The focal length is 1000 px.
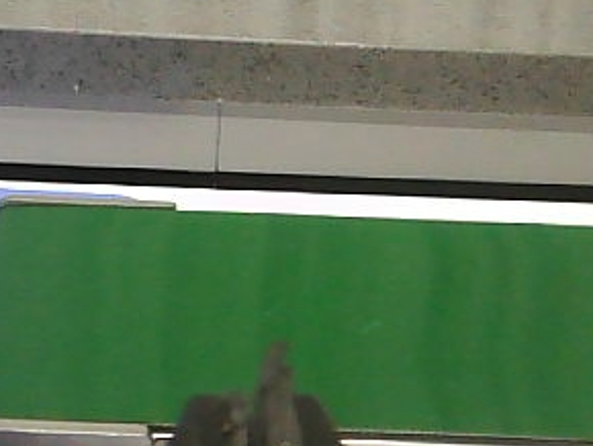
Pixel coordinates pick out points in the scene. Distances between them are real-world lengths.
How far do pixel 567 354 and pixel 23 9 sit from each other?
15.63 inches

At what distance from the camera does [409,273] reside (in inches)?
15.70

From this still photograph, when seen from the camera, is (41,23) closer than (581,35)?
Yes

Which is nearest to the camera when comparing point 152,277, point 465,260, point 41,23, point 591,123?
point 152,277

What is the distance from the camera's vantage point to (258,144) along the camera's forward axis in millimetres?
621

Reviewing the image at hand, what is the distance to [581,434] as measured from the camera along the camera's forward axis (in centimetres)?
31.2

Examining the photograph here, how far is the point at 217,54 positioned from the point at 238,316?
25.6 cm

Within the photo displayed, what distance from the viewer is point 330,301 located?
37.5 centimetres

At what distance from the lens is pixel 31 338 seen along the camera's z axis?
1.102 ft

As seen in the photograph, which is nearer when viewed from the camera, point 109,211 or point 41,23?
point 109,211

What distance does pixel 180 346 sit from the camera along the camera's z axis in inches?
13.36

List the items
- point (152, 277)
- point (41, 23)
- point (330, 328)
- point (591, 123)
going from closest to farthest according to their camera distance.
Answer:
point (330, 328), point (152, 277), point (41, 23), point (591, 123)

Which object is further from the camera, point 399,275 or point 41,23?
point 41,23

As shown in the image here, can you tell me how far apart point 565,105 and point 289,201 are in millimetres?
176

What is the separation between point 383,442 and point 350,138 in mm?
340

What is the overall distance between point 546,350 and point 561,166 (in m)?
0.309

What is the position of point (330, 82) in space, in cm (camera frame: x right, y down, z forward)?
(2.0, -8.3, 59.5)

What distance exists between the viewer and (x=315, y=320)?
363 mm

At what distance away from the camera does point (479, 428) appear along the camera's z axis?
12.21 inches

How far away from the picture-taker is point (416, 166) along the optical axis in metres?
0.637

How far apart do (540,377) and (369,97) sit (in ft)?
0.965

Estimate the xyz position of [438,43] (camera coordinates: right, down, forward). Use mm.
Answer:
(84, -106, 597)

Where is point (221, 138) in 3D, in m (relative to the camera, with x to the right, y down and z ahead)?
(-0.046, -0.052, 0.616)
